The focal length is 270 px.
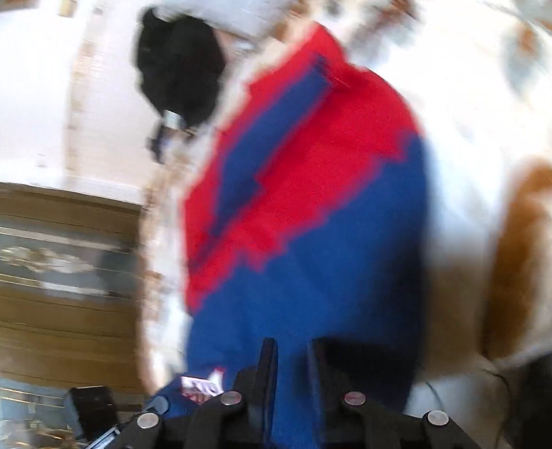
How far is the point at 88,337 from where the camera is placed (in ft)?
3.148

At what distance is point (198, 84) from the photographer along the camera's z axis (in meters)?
0.616

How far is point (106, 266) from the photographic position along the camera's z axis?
117.7 centimetres

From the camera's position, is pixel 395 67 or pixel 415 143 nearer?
pixel 415 143

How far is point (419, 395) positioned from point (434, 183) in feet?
0.410

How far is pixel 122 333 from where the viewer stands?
41.85 inches

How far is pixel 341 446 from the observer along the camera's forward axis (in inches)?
2.29

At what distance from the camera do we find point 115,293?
1138mm

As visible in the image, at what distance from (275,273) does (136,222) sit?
1.399m

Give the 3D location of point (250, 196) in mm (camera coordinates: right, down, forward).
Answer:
(-28, -31, 298)

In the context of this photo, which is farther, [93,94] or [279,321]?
[93,94]

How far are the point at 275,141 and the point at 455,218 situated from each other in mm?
194

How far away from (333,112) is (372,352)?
193mm

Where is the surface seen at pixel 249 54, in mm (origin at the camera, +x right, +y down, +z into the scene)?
(-57, -355, 479)

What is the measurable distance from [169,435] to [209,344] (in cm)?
26.9

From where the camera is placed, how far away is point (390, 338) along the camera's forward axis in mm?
140

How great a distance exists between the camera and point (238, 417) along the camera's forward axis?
0.229 feet

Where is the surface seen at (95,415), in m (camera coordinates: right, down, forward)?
(-0.252, 0.238, 0.234)

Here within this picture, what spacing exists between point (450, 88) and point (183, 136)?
2.358 ft

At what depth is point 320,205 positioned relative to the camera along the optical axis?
8.33 inches

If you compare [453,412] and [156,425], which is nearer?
[156,425]

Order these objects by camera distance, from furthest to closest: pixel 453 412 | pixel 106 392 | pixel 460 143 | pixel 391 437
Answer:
pixel 106 392, pixel 460 143, pixel 453 412, pixel 391 437

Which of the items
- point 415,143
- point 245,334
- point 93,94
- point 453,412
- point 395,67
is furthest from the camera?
point 93,94
